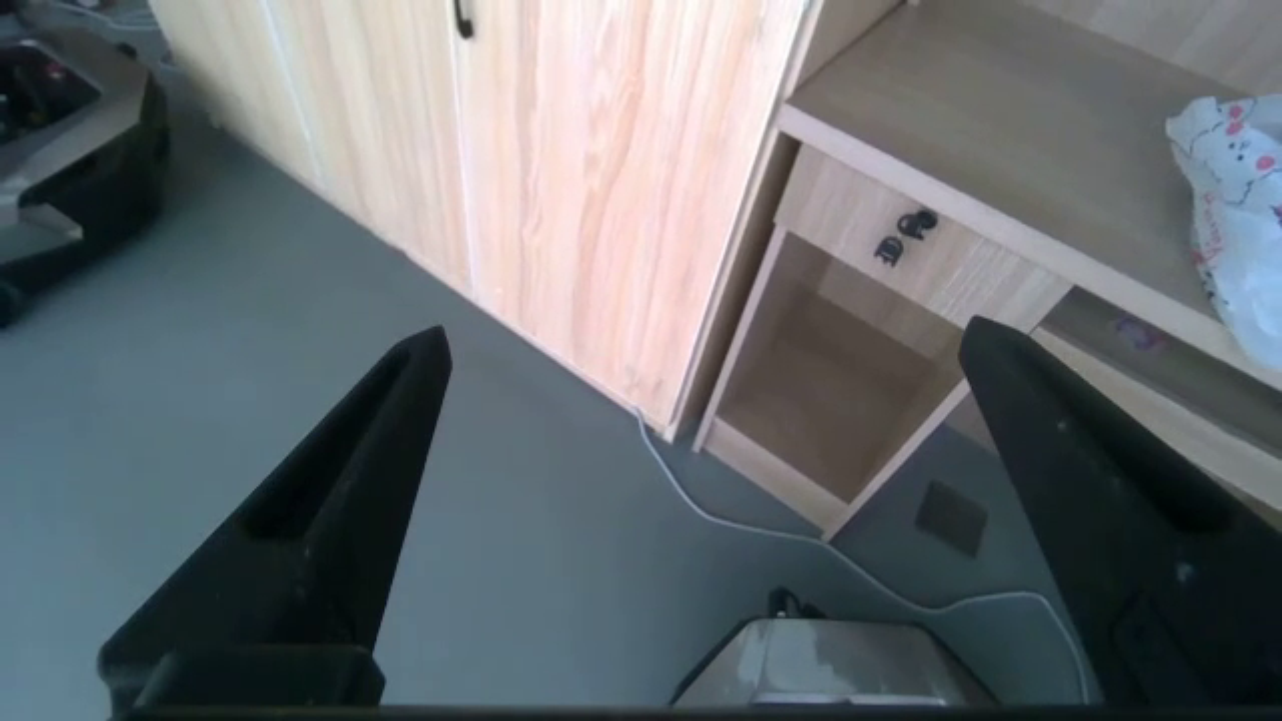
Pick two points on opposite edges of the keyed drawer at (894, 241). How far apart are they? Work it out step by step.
Actual size: about 28.2 cm
Edge pixels: (788, 186), (1040, 317)
Apparent size = sqrt((1040 - 788)^2 + (317 - 186)^2) = 284 px
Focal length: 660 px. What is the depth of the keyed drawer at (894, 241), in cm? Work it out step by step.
Depth = focal length * actual size / apparent size = 660 * 28.2 / 284 = 65.5 cm
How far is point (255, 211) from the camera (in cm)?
136.7
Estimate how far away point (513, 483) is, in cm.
109.5
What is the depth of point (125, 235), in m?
1.238
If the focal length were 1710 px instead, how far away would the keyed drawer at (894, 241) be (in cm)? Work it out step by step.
Depth = focal length * actual size / apparent size = 1710 * 28.2 / 284 = 169.8 cm
